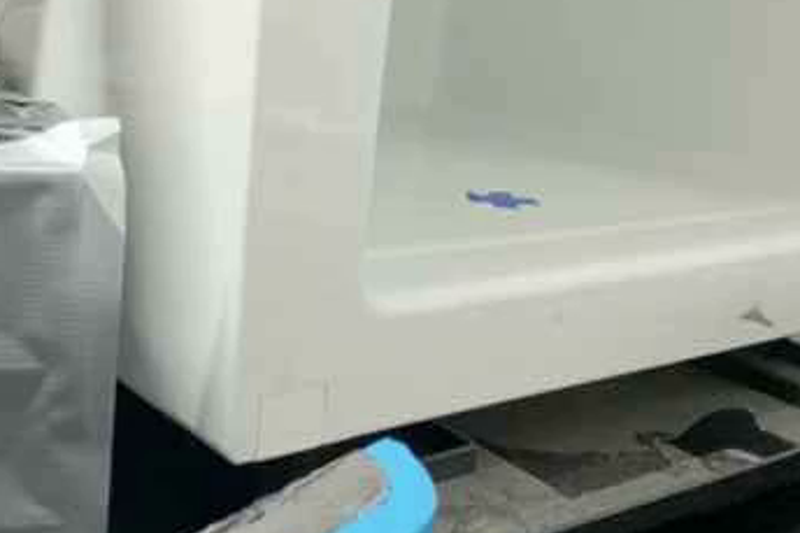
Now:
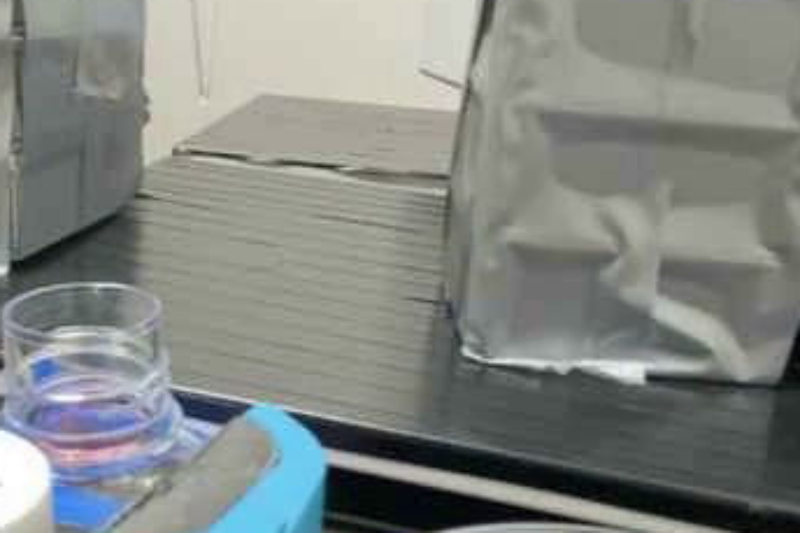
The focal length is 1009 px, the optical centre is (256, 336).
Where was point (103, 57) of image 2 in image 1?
out of view
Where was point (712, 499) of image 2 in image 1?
out of view
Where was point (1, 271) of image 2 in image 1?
out of view
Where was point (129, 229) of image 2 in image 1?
out of view
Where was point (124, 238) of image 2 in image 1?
out of view
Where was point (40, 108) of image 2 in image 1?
out of view
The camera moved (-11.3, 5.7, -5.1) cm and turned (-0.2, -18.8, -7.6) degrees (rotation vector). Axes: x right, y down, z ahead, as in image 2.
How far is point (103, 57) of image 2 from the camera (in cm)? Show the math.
Same point in image 1: out of view, so can't triangulate
Depth by eye ≈ 36.7 cm
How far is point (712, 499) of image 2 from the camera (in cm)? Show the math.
Same point in image 1: out of view, so can't triangulate
Depth by eye ≈ 22.4 cm
